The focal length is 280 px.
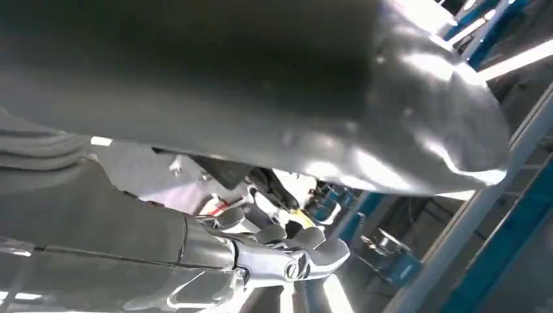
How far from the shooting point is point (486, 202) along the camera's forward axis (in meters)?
2.164

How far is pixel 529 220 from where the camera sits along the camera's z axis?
5.978 feet

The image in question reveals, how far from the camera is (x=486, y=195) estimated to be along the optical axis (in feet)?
7.106

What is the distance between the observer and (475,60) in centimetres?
409.6

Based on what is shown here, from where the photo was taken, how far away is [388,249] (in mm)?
2127

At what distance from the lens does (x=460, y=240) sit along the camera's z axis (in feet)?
7.111

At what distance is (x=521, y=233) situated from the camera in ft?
5.984

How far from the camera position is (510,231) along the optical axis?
1825 mm
